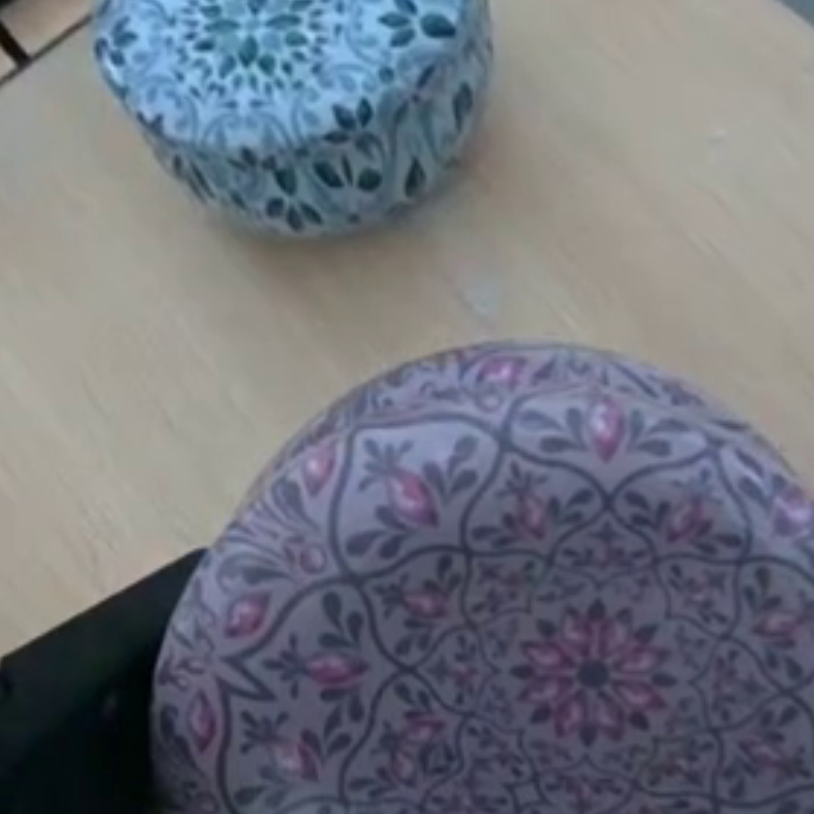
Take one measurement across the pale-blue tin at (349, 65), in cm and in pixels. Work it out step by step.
Actual span ≈ 5.7 cm
Opposite edges: (100, 65), (488, 65)
Apparent span = 488 - 100 = 388 px
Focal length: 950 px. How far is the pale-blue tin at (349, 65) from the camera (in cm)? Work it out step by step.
Distance = focal length × actual span / apparent span = 950 × 5.7 / 388 = 14.0 cm
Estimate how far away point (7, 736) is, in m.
0.064
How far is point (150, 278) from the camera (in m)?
0.171
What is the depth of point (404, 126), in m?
0.136
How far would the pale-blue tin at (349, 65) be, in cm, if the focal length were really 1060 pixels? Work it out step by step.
Distance = focal length × actual span / apparent span = 1060 × 5.7 / 388 = 15.6 cm
